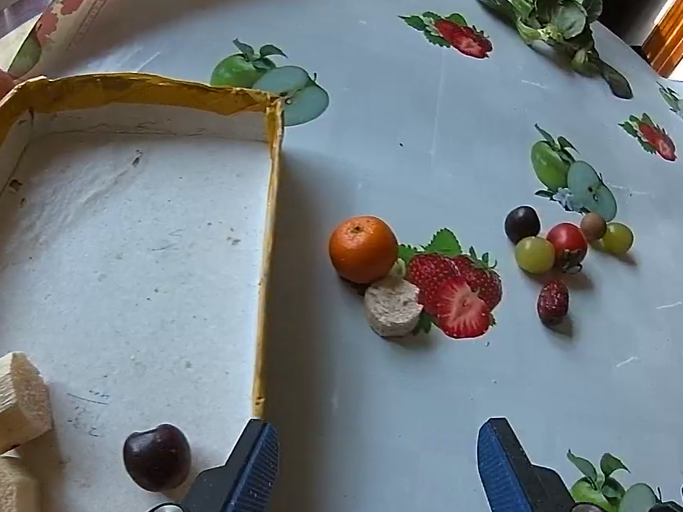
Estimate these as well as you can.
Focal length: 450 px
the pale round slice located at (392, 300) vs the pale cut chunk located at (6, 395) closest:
the pale cut chunk
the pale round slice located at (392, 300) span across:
1.0 in
